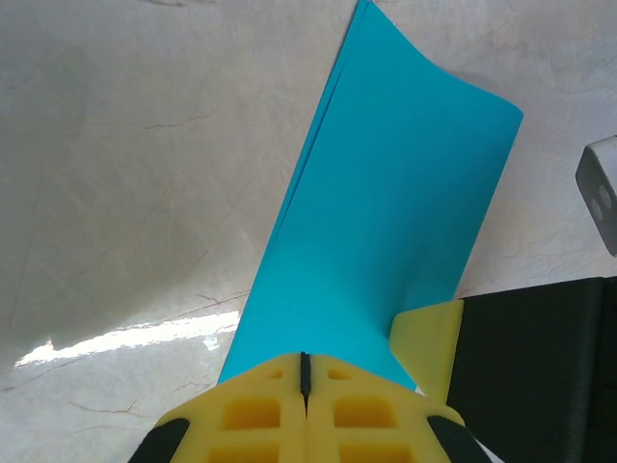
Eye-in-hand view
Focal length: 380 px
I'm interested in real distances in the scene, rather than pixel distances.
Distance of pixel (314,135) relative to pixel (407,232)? Approximately 2.5 inches
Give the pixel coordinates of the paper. (386,193)
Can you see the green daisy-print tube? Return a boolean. False
